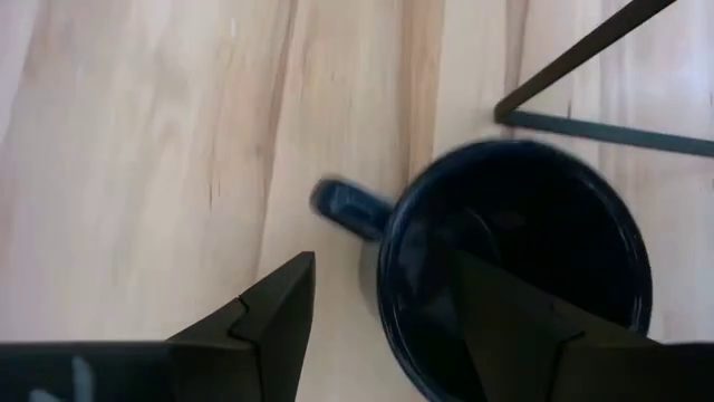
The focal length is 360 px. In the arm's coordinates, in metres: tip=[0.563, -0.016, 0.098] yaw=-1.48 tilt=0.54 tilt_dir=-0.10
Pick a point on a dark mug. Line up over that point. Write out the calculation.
Dark mug: pixel (509, 200)
Where the gripper would land: (383, 264)
Error right in the picture ≈ 0.070 m
Error up in the picture ≈ 0.030 m
Picture right, in the arm's axes = (cos(yaw), sin(yaw)) = (cos(-1.48), sin(-1.48)) = (0.091, -0.996)
Picture up, in the arm's axes = (-sin(yaw), cos(yaw)) = (0.996, 0.091)
Move = error right * picture right + error up * picture up = 0.070 * (0.091, -0.996) + 0.030 * (0.996, 0.091) = (0.036, -0.067) m
Goal = tip + move = (0.563, -0.016) + (0.036, -0.067) = (0.599, -0.083) m
Distance to move = sqrt(0.036^2 + (-0.067)^2) = 0.076 m
Lined up to begin with (within 0.02 m)? 0.076 >= 0.02, so no
